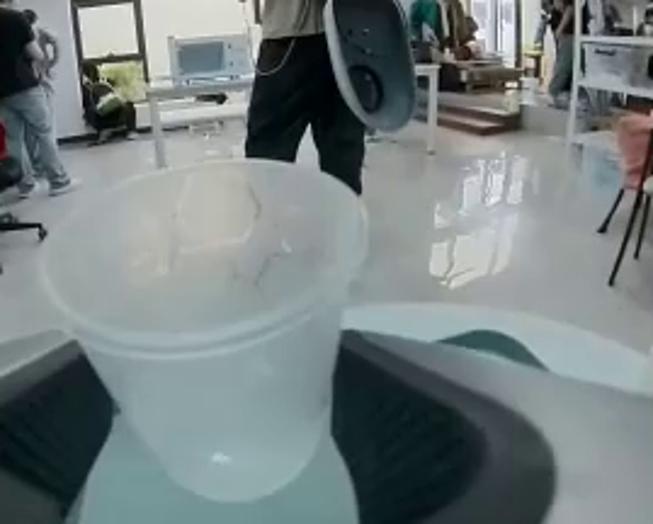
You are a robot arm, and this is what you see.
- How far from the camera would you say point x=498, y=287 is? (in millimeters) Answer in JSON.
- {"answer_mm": 1632}
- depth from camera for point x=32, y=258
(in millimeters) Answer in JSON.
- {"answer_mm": 1559}
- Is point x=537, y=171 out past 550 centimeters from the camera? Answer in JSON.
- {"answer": false}
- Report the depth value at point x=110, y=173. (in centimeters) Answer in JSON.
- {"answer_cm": 280.9}
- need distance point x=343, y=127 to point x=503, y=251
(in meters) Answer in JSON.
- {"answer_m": 1.121}
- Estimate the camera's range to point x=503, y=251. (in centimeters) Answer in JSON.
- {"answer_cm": 188.1}
